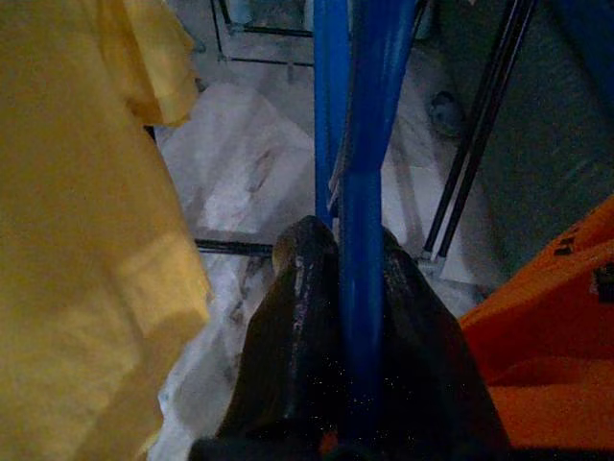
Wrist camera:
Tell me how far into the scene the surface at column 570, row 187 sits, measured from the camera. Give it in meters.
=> 0.586 meters.
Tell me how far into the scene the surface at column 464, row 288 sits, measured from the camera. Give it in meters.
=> 0.844 meters.
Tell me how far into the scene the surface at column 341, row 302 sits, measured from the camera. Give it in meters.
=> 0.063 meters.
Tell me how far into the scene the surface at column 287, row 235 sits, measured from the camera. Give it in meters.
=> 0.090 meters.
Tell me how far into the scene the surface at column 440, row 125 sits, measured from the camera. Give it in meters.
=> 1.025 meters.
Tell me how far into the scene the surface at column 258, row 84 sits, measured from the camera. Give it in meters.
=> 1.098 meters.
